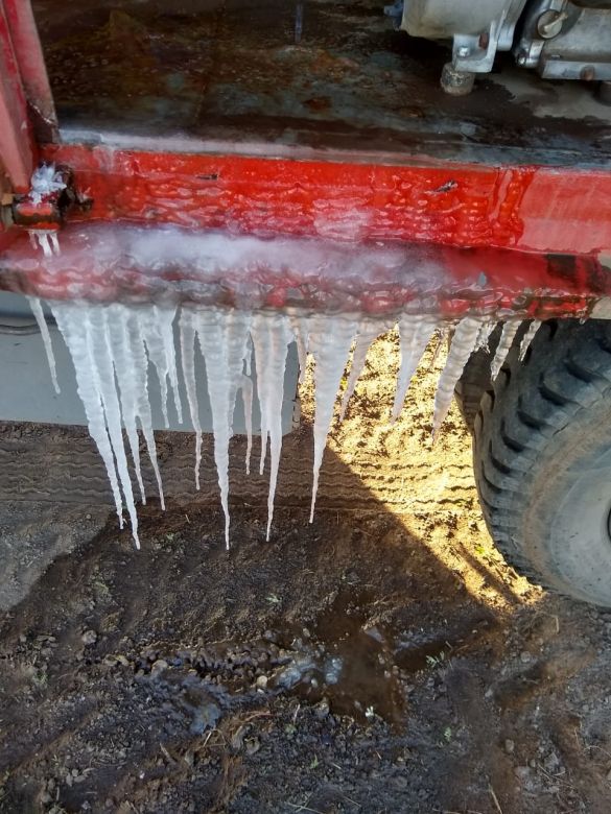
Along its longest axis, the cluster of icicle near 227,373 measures 0.53 meters.
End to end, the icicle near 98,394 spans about 0.29 meters.
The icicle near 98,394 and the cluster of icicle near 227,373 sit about 0.16 meters from each other.
